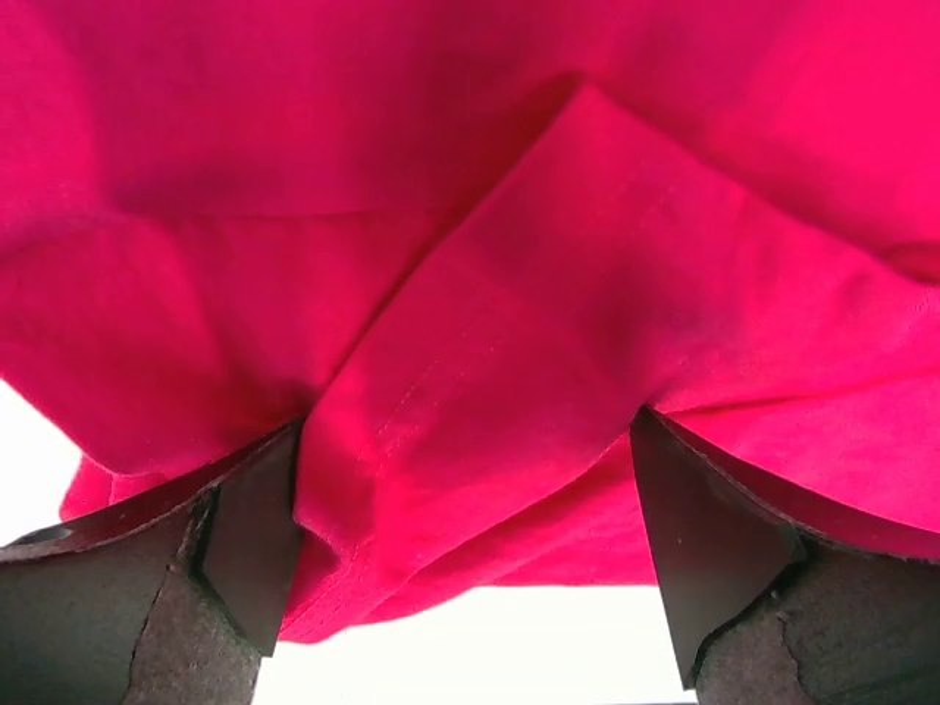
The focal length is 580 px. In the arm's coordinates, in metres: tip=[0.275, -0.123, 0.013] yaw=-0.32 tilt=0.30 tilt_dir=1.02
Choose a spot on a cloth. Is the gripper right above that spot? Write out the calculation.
Cloth: at (456, 234)
Going straight down, the gripper lands at: (471, 426)
Gap right in the picture ≈ -0.003 m
Gap up in the picture ≈ 0.053 m
Picture right, in the arm's axes = (cos(yaw), sin(yaw)) = (cos(-0.32), sin(-0.32)) = (0.949, -0.315)
Picture up, in the arm's axes = (-sin(yaw), cos(yaw)) = (0.315, 0.949)
Move = gap right × picture right + gap up × picture up = -0.003 × (0.949, -0.315) + 0.053 × (0.315, 0.949) = (0.014, 0.051) m
New position = tip + move = (0.275, -0.123) + (0.014, 0.051) = (0.289, -0.072) m
Length of the move = √(0.014² + 0.051²) = 0.053 m
Lined up (within 0.02 m)? 0.053 ≥ 0.02, so no
